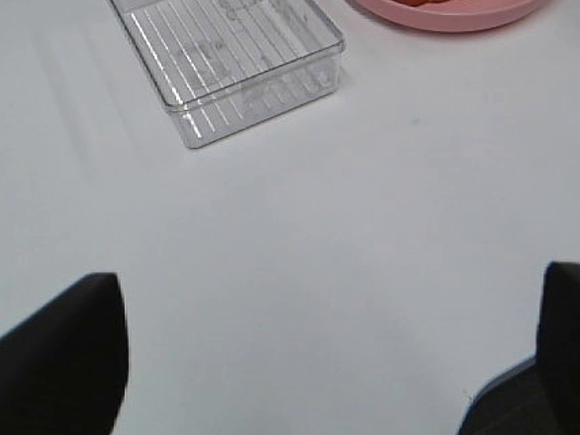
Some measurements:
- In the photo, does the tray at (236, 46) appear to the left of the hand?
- yep
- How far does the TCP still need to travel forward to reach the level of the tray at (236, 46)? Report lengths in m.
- ~0.429 meters
